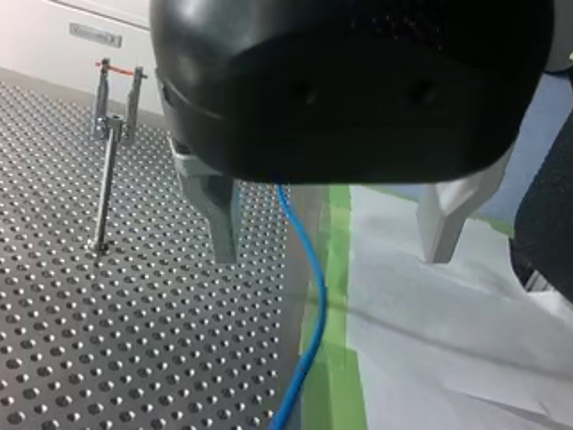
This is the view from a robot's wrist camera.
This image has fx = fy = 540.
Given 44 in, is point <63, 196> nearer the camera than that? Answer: yes
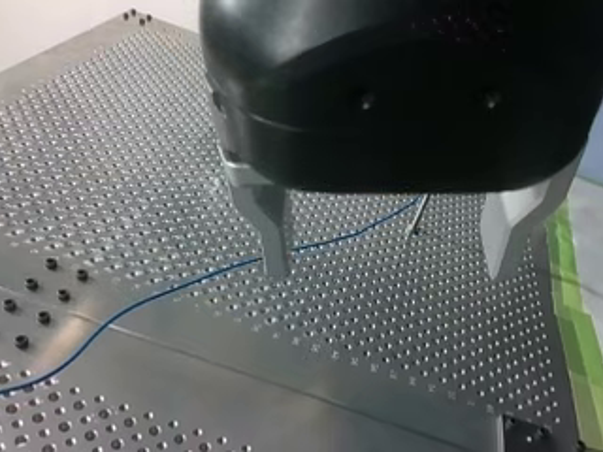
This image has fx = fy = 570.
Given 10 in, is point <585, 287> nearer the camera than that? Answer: no
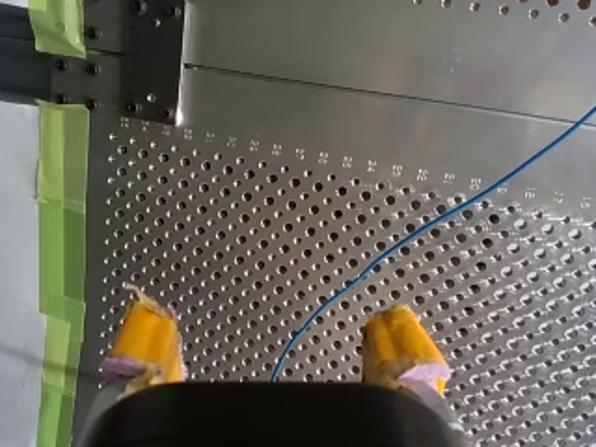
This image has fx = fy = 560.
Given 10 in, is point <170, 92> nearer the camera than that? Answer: no
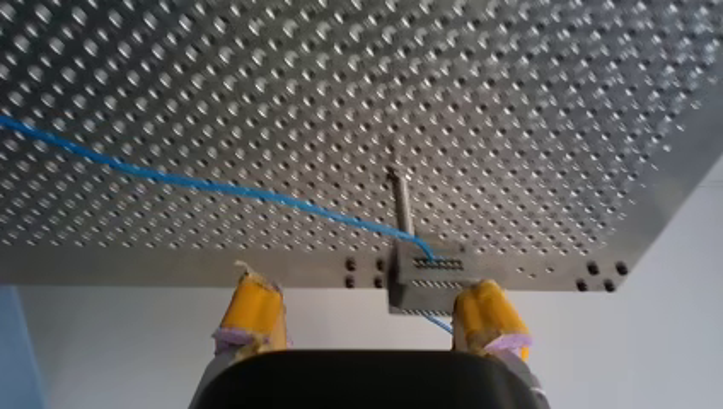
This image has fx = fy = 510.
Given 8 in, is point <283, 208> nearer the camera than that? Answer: no
